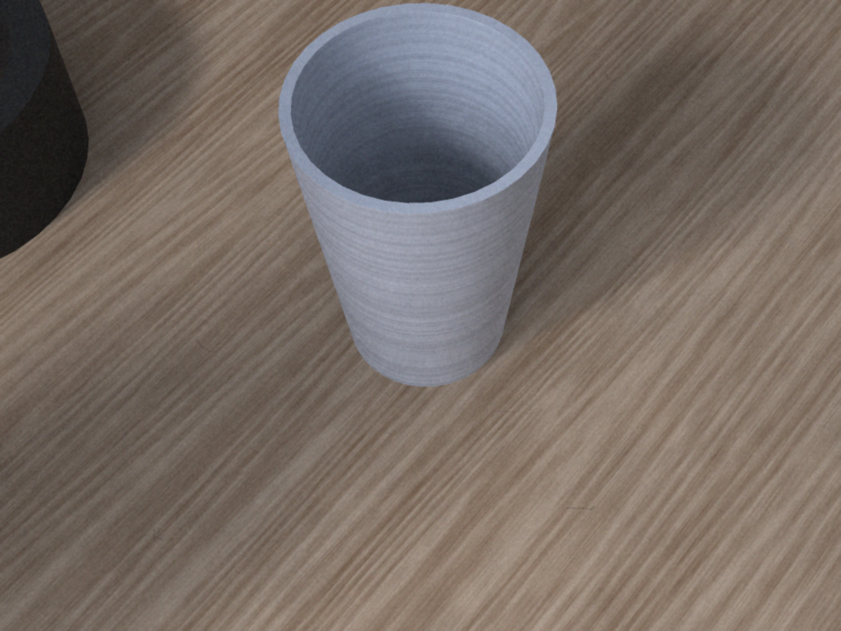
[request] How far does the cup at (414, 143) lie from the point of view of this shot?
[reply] 0.360 m
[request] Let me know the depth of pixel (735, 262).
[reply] 0.399 m
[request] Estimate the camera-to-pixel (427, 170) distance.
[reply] 0.368 m
